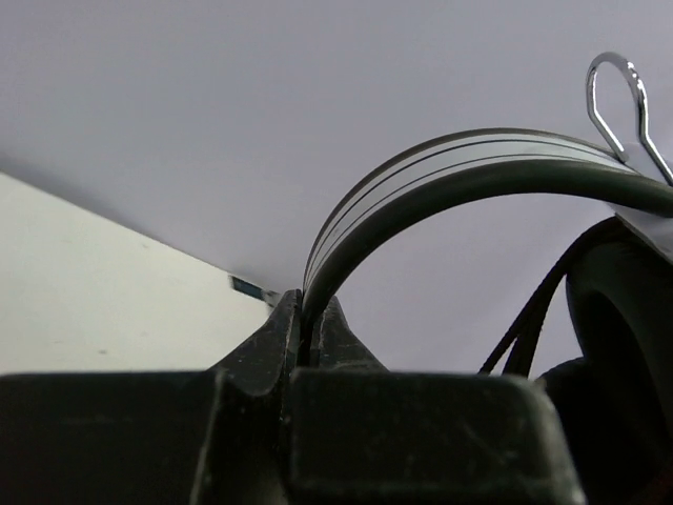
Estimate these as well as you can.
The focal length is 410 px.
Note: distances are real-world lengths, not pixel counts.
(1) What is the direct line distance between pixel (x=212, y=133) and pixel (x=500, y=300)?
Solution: 56.7 cm.
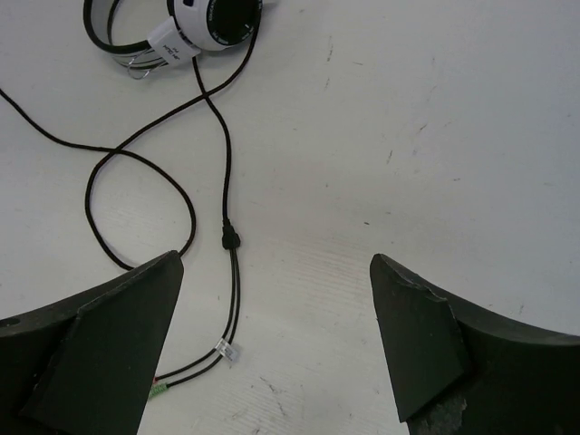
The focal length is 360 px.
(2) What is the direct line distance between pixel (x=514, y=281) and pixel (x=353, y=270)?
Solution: 13.0 cm.
